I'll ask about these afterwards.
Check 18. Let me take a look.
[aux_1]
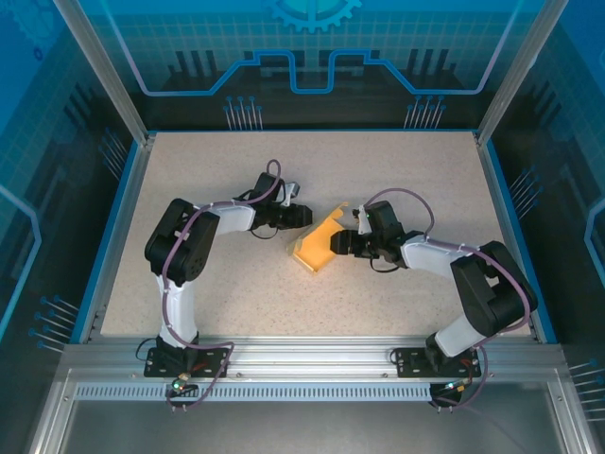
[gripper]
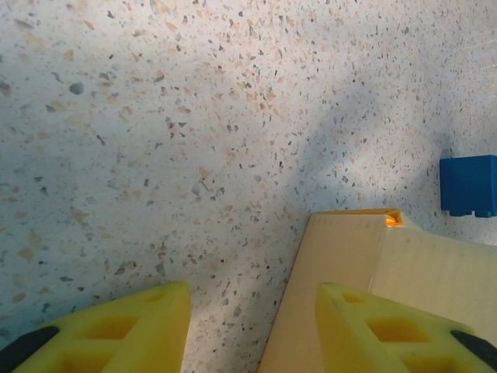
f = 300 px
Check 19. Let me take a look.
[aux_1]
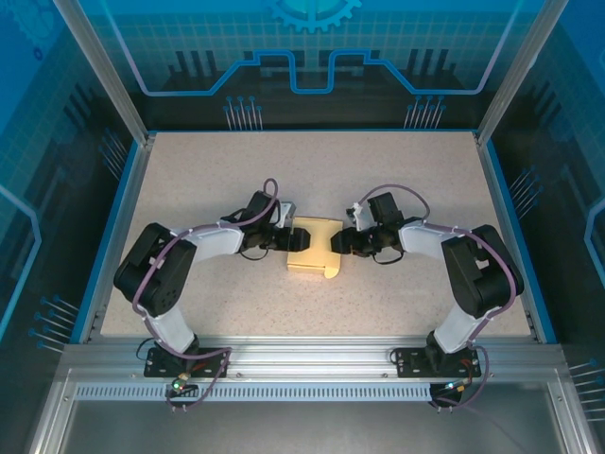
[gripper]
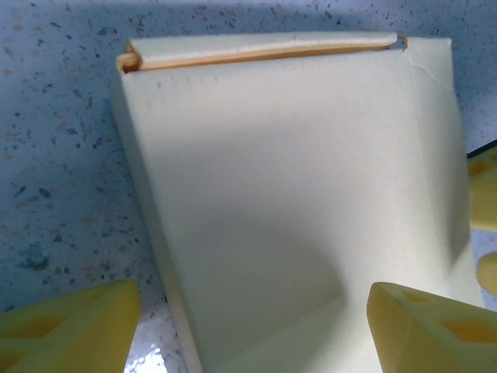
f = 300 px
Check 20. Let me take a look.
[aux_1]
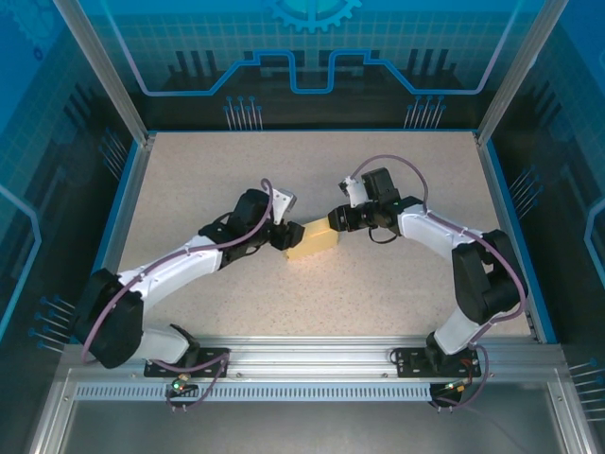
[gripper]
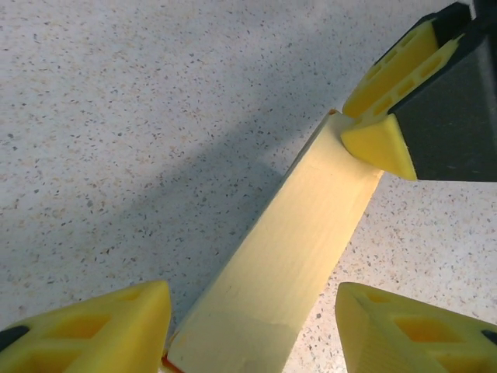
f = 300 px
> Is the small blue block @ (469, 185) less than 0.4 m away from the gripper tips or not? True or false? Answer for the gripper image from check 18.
true
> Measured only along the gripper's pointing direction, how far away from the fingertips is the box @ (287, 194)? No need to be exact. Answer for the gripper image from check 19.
0.01 m
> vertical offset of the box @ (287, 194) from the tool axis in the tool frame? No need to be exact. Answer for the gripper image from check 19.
0.03 m up
